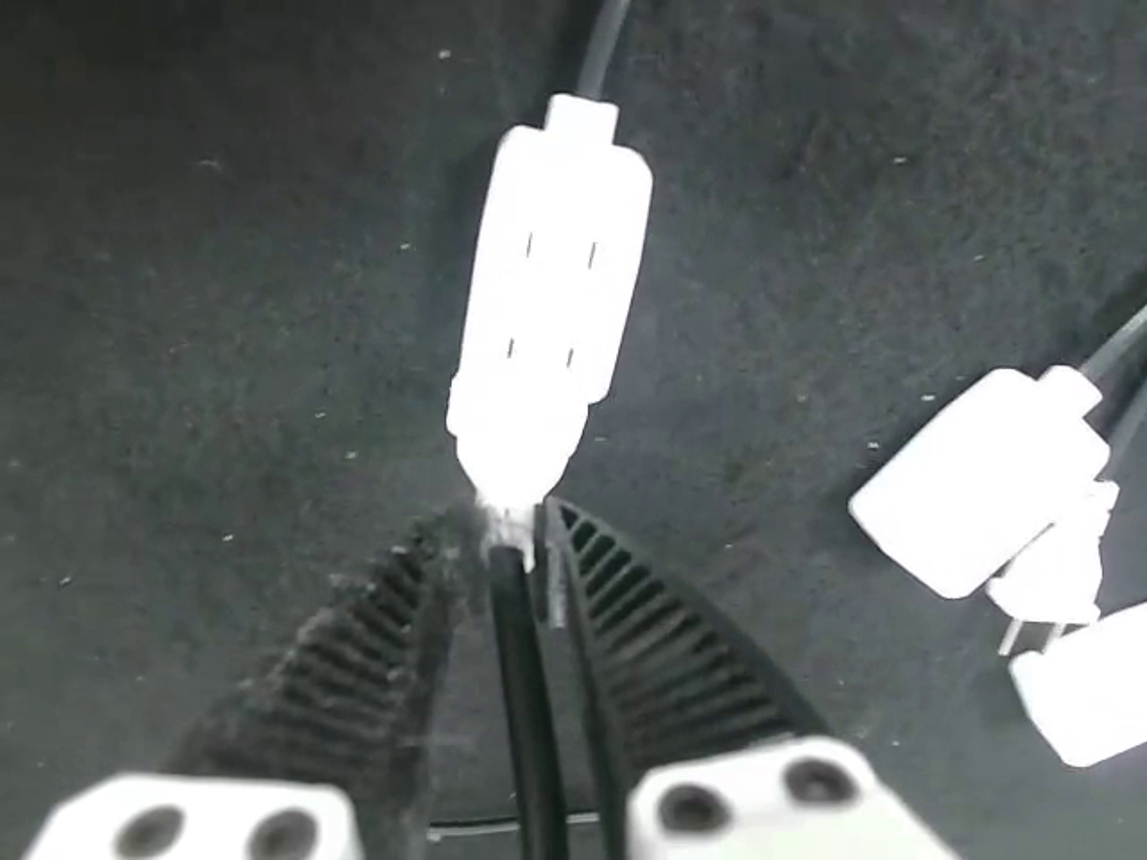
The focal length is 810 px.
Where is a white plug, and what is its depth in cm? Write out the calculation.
Pixel: (567, 201)
Edges: (512, 510), (586, 101)
Size in pixels = √((586 - 512)² + (510 - 101)²) = 416 px
Actual size ≈ 7.7 cm
Depth = focal length × actual size / size in pixels = 810 × 7.7 / 416 = 15.0 cm
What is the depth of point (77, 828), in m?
0.07
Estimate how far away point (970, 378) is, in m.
0.19
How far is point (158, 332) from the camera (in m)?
0.17
